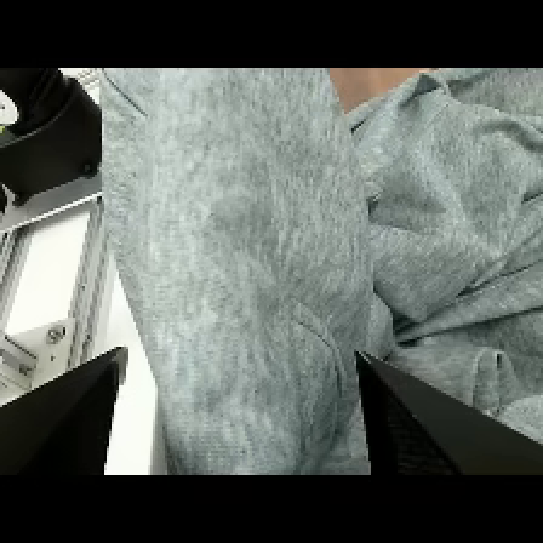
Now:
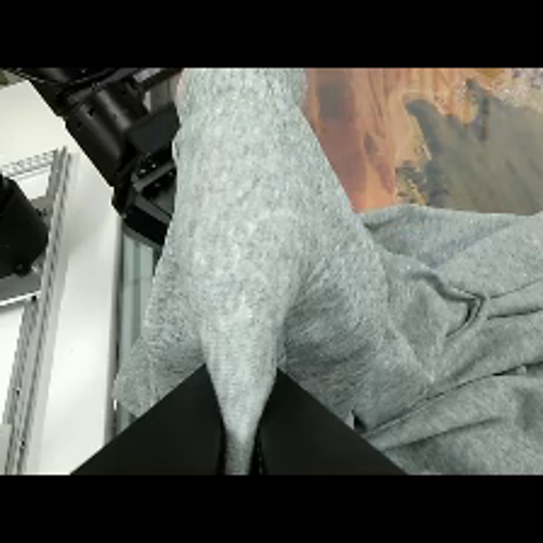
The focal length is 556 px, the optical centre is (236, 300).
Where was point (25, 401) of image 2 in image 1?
[89, 297]
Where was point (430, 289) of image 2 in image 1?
[509, 142]
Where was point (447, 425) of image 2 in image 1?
[525, 304]
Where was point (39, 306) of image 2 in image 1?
[105, 206]
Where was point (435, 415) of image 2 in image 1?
[511, 293]
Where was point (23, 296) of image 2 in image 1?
[89, 197]
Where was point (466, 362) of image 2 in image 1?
out of view
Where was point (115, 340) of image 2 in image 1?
hidden
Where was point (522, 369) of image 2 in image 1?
out of view
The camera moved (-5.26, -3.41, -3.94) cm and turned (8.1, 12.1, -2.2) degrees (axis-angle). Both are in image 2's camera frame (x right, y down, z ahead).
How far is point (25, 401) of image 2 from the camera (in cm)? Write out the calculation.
Match in image 1: (89, 297)
Lens distortion: small
With the camera's turn undone = (89, 297) rotated by (-8.1, -12.1, 2.2) degrees = (-50, 371)
Shift in x = -50 - 25 = -75 px
Pixels from centre = -50 - 236 = -286 px
Depth = (focal length × move right - pixels from centre × move ahead) / shift = (556 × (-5.26) - (-286) × (-3.94)) / (-75) = (-2924.56 - 1126.84) / (-75) = -4051.4 / (-75) = 54.0 cm
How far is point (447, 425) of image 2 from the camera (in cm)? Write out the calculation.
Match in image 1: (525, 304)
Lens distortion: small
With the camera's turn undone = (525, 304) rotated by (-8.1, -12.1, 2.2) degrees = (389, 388)
Shift in x = 389 - 447 = -58 px
Pixels from centre = 389 - 236 = 153 px
Depth = (focal length × move right - pixels from centre × move ahead) / shift = (556 × (-5.26) - 153 × (-3.94)) / (-58) = (-2924.56 - (-602.82)) / (-58) = -2321.74 / (-58) = 40.0 cm
